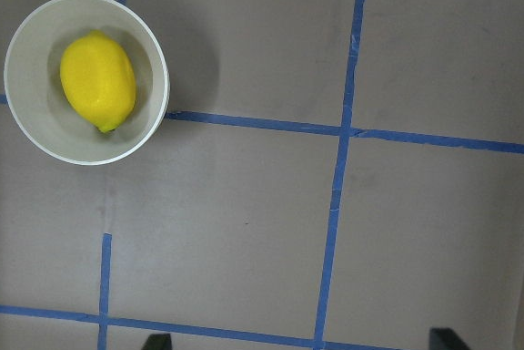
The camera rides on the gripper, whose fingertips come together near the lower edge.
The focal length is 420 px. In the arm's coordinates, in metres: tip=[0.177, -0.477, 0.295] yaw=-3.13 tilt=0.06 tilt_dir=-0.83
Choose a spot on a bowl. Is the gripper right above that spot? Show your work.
Bowl: at (37, 116)
Spot straight below the gripper: (289, 221)
Offset right in the image ≈ -0.242 m
Offset up in the image ≈ 0.115 m
Image right, in the arm's axes = (cos(yaw), sin(yaw)) = (cos(-3.13), sin(-3.13)) = (-1.000, -0.012)
Image up, in the arm's axes = (-sin(yaw), cos(yaw)) = (0.012, -1.000)
Move = offset right × image right + offset up × image up = -0.242 × (-1.000, -0.012) + 0.115 × (0.012, -1.000) = (0.243, -0.112) m
Goal = tip + move = (0.177, -0.477) + (0.243, -0.112) = (0.420, -0.589) m
Distance to move = √(0.243² + (-0.112)²) = 0.268 m
Lined up (within 0.02 m)? 0.268 ≥ 0.02, so no
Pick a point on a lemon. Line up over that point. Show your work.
Lemon: at (98, 81)
Spot straight below the gripper: (289, 221)
Offset right in the image ≈ -0.175 m
Offset up in the image ≈ 0.144 m
Image right, in the arm's axes = (cos(yaw), sin(yaw)) = (cos(-3.13), sin(-3.13)) = (-1.000, -0.012)
Image up, in the arm's axes = (-sin(yaw), cos(yaw)) = (0.012, -1.000)
Move = offset right × image right + offset up × image up = -0.175 × (-1.000, -0.012) + 0.144 × (0.012, -1.000) = (0.177, -0.142) m
Goal = tip + move = (0.177, -0.477) + (0.177, -0.142) = (0.354, -0.619) m
Distance to move = √(0.177² + (-0.142)²) = 0.227 m
Lined up before moving (within 0.02 m)? 0.227 ≥ 0.02, so no
